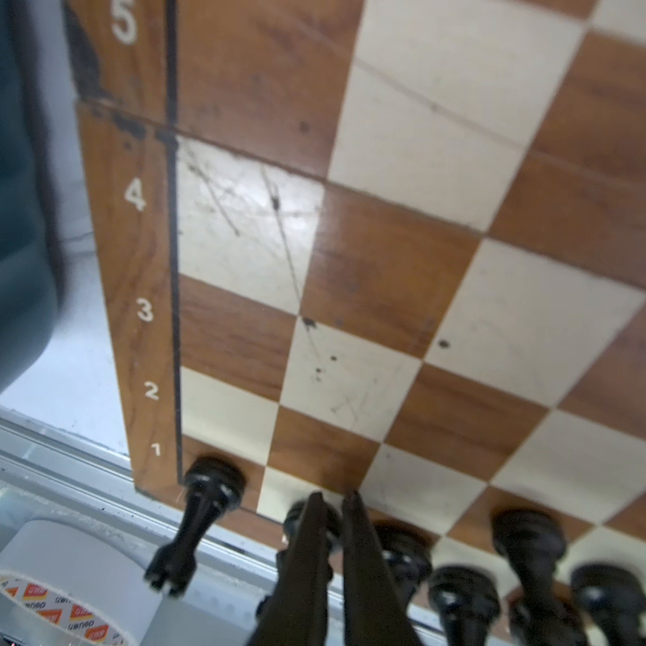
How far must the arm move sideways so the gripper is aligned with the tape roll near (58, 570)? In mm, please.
Left by 139 mm.
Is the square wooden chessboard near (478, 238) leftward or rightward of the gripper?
Right.
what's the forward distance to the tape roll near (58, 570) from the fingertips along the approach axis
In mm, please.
About 48 mm.
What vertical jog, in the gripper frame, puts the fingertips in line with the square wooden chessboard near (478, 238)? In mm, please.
Up by 71 mm.
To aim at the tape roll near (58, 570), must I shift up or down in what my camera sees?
Down.
